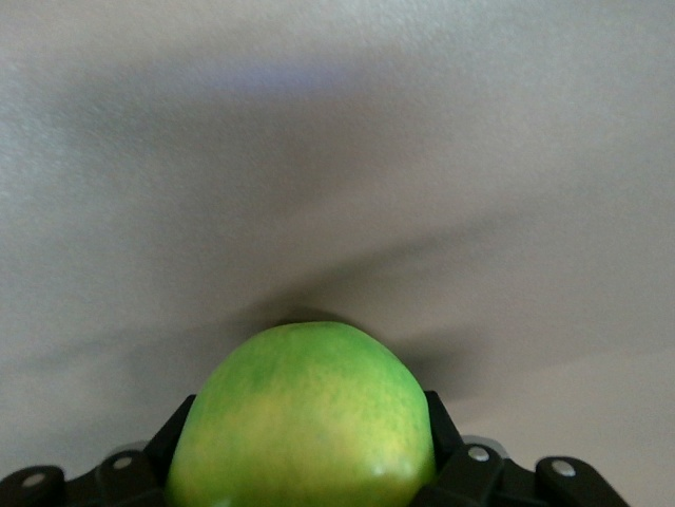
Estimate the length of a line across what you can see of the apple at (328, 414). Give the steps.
Real size ≈ 6.7 cm
Opposite edges: (189, 414), (427, 414)
Size in pixels = 427 − 189 = 238 px
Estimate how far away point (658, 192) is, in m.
0.128
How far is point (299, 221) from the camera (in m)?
0.131
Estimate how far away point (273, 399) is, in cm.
10.2
